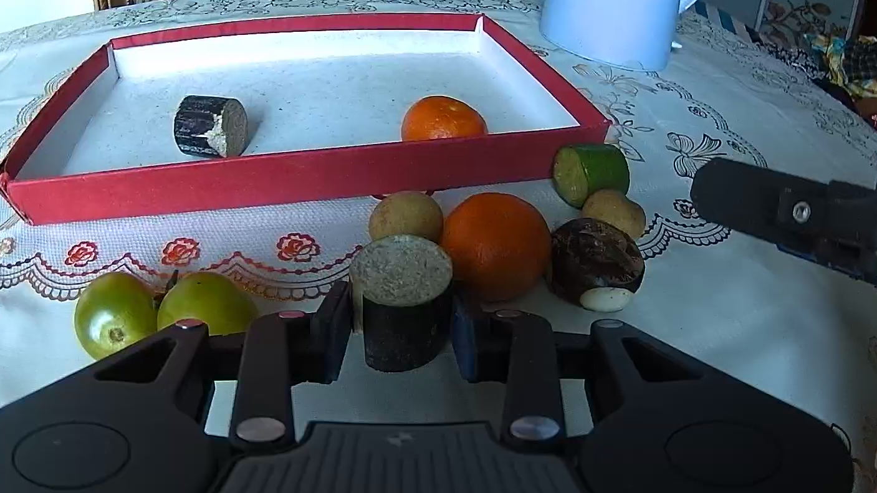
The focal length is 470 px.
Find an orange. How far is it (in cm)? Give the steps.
Location: (495, 239)
Edges: (476, 194), (520, 295)
Span in the image = √((520 - 476)² + (295 - 194)²) = 110 px
Real span ≈ 4.2 cm
Depth = focal length · real span / span in the image = 470 · 4.2 / 110 = 17.9 cm
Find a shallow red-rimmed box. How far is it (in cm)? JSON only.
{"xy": [38, 189], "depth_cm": 16.9}
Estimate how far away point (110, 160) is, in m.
0.238
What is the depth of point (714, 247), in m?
0.206
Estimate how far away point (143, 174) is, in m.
0.182
